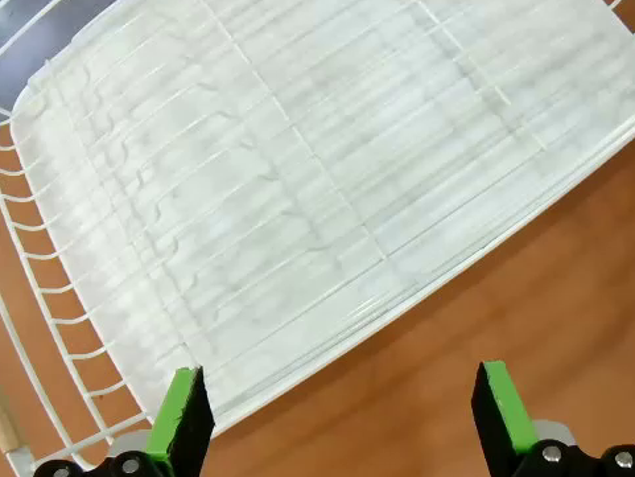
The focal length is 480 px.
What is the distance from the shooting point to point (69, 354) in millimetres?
321

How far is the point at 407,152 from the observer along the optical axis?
0.30 m

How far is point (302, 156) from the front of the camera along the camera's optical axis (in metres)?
0.31

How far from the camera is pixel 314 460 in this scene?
28.7 centimetres

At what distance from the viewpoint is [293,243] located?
0.996 feet

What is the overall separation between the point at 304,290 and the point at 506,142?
0.529ft

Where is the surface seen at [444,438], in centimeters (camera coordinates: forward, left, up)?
(27.6, -7.9, -12.5)

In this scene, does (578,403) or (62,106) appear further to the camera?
(62,106)

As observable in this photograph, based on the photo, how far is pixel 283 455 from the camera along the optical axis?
290 millimetres

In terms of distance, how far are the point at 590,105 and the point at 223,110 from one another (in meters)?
0.26

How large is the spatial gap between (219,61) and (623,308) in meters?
0.33

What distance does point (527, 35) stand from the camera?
294 mm

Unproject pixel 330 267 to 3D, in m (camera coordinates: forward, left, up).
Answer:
(0.298, -0.008, -0.018)

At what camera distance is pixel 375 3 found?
314mm

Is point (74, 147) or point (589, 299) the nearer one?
point (589, 299)

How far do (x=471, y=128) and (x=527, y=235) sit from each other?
7.7cm

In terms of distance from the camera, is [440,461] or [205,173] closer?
[440,461]
